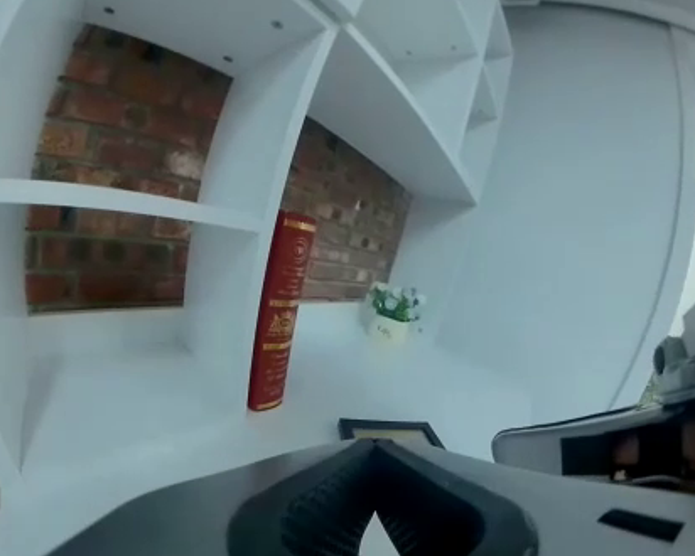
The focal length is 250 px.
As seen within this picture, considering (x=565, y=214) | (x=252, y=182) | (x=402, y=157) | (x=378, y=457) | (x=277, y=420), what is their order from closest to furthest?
(x=378, y=457)
(x=252, y=182)
(x=277, y=420)
(x=402, y=157)
(x=565, y=214)

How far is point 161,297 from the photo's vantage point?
0.443 m

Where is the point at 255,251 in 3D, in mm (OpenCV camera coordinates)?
(-95, -28, 260)

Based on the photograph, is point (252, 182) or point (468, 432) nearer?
point (252, 182)

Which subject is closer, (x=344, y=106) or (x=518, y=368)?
(x=344, y=106)

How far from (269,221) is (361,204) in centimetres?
60.1

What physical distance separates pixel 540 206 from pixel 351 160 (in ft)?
2.117

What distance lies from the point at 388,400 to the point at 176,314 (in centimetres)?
41.1

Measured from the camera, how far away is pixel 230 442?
0.247 meters

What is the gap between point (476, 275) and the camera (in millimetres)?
806

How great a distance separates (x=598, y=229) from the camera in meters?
0.638

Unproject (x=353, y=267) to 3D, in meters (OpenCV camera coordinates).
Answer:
(0.020, -0.038, 0.876)

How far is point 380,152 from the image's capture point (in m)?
0.619

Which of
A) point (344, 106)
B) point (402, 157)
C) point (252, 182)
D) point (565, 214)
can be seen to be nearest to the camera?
point (252, 182)

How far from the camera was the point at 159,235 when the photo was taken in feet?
1.375

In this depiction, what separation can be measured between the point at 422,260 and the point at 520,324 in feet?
1.348

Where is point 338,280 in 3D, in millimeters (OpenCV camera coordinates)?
(-31, 8, 838)

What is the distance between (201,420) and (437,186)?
79.5cm

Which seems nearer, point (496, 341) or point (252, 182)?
point (252, 182)

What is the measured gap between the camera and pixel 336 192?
72.6 centimetres

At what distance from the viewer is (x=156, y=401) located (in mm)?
259

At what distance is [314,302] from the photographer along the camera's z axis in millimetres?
711

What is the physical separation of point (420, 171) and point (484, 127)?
14.23 inches
